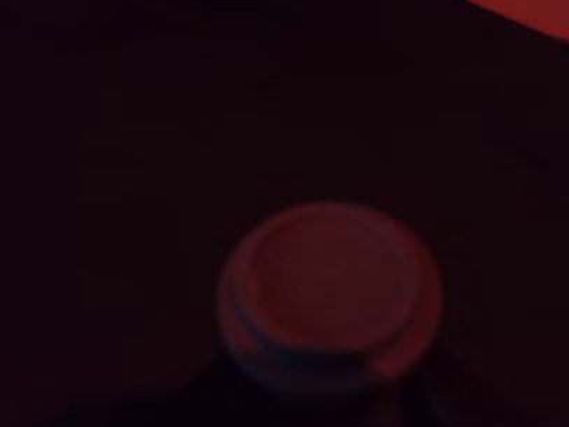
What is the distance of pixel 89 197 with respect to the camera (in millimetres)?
221

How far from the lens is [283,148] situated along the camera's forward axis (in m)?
0.24

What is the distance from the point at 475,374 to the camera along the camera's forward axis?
193mm

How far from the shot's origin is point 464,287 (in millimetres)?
211

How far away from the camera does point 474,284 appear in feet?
0.69

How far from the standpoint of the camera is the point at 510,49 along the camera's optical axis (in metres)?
0.28

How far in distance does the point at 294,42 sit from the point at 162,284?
0.410 ft

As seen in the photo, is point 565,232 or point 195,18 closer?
point 565,232

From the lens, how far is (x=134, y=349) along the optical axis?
0.19m

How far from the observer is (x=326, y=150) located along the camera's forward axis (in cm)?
24.0

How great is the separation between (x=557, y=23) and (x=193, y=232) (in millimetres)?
215

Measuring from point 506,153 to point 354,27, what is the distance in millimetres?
89

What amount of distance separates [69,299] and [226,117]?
0.296 feet

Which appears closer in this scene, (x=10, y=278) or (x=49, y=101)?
(x=10, y=278)

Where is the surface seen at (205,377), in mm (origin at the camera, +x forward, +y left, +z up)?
(188, 23, -48)

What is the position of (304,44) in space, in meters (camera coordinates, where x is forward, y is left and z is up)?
(0.271, -0.008, 0.073)

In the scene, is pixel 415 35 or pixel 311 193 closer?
pixel 311 193

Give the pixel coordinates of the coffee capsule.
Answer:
(332,295)
